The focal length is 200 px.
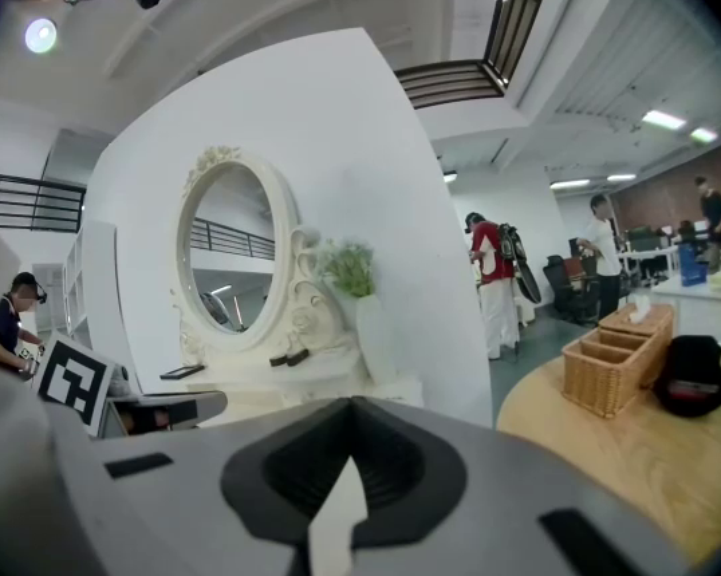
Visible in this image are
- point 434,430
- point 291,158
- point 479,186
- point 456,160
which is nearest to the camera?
point 434,430

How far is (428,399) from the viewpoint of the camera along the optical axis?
456 millimetres

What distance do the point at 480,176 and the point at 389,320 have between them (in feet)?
11.477

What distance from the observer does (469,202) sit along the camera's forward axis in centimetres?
283.2

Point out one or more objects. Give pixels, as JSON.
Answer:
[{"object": "mirror", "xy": [235, 259]}]

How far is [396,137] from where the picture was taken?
0.472 meters

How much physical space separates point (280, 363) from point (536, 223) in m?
3.878

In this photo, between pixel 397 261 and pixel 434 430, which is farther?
pixel 397 261

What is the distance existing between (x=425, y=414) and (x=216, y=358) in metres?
0.720

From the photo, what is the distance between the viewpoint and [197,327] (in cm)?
56.0

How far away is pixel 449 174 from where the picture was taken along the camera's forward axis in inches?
106.58

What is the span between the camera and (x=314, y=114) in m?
0.513

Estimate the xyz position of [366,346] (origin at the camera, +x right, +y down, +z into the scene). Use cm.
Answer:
(1.4, 12.8, 43.0)

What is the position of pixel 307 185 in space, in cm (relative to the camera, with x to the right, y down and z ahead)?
(-14.6, -28.7, 52.0)

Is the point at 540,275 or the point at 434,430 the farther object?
the point at 540,275

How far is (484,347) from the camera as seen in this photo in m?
0.437

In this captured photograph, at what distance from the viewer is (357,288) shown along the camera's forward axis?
42.6cm

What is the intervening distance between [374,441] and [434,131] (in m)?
2.581
